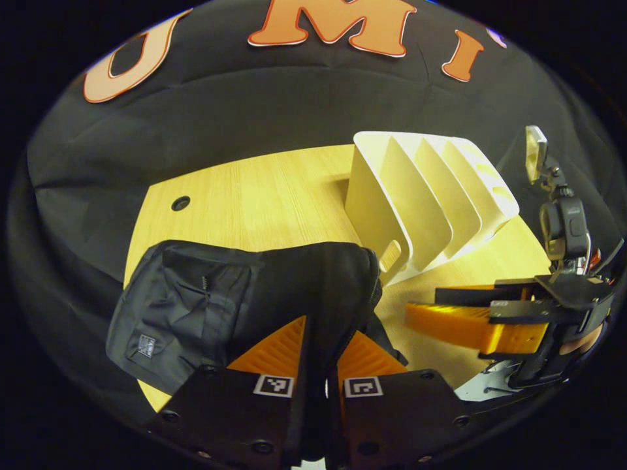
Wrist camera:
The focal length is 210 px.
Input: What's the distance to point <191, 217> from the camera position, in cm? Format: JSON
Output: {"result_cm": 45.6}
Input: Locate a black schoolbag with one point. Format: JSON
Output: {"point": [208, 300]}
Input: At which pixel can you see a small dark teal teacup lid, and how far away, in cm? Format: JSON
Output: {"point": null, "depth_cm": null}
Input: Guess how far the wooden table at <266, 196> is from the lens. Give it in cm. Format: JSON
Output: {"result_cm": 50.1}
